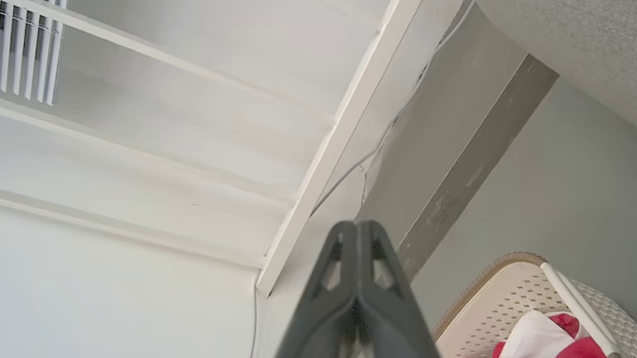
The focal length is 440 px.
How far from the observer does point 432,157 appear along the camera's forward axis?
844 millimetres

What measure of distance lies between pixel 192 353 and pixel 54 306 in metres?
0.303

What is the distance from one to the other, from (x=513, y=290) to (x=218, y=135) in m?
0.815

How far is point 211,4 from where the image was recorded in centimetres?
97.6

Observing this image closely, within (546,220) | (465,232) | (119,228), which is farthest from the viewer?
(119,228)

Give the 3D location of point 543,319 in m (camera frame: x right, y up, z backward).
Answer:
(0.276, -0.171, -0.507)

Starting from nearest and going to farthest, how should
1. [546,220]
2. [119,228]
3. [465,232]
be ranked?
[546,220]
[465,232]
[119,228]

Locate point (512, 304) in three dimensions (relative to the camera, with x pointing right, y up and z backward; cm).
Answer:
(24.3, -15.5, -52.1)

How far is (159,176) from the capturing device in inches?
41.05

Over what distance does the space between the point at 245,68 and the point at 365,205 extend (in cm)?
43.8

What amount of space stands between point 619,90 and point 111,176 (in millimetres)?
991

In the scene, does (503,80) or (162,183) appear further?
(162,183)

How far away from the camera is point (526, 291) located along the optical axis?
1.663 feet

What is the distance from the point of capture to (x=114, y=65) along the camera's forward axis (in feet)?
3.325

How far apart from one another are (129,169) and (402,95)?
0.666 metres

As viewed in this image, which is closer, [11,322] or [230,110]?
[11,322]

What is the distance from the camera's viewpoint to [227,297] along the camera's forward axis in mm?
1043

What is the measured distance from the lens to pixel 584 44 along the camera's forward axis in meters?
0.267

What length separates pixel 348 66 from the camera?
3.482 ft

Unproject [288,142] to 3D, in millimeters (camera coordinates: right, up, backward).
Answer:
(-73, 93, -1146)

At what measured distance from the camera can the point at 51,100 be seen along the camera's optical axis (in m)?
0.907

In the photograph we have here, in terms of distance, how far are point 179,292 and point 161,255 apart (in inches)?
3.73

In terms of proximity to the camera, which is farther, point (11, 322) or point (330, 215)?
point (330, 215)
